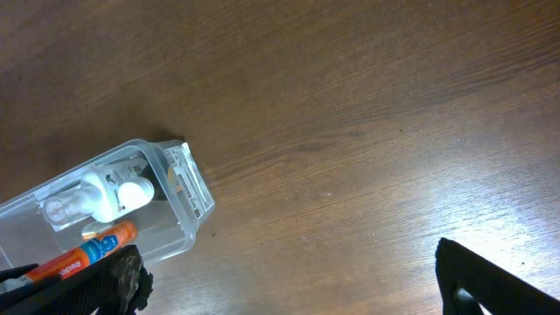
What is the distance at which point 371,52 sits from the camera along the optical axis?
33.0 centimetres

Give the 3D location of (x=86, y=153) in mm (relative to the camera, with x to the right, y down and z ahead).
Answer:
(-287, -4, 422)

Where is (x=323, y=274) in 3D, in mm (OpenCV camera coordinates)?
(64, 165, 397)

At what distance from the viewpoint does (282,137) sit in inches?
14.49

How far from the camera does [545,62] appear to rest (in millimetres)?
304

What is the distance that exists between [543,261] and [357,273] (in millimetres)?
222

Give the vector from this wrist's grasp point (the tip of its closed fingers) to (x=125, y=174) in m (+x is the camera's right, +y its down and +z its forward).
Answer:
(-0.170, -0.015, 0.222)

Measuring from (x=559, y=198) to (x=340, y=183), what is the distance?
0.250 m

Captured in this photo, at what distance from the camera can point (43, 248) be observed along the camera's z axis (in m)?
0.474

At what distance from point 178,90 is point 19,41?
252mm

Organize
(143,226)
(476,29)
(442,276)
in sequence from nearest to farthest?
1. (442,276)
2. (476,29)
3. (143,226)

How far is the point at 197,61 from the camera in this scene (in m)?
0.367

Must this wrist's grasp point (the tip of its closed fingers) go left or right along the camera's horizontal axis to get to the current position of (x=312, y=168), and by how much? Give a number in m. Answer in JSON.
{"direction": "right", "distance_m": 0.046}

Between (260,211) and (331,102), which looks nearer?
(331,102)

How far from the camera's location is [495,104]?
319mm

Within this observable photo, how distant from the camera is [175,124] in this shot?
0.389 metres

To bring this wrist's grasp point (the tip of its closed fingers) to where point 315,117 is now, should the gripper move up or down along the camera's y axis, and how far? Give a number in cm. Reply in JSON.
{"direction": "up", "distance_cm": 8.3}

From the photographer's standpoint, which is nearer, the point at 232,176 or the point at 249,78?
the point at 249,78

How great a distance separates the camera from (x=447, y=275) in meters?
0.083

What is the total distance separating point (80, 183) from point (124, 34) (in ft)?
0.664

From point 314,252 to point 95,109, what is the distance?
14.62 inches

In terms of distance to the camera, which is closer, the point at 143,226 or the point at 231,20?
the point at 231,20

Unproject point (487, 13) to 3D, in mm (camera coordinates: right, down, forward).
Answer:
(227, -154, 304)

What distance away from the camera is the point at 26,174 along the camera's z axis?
45.0 centimetres

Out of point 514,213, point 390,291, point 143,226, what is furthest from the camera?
point 143,226

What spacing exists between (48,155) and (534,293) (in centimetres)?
55.5

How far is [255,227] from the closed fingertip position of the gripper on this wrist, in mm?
313
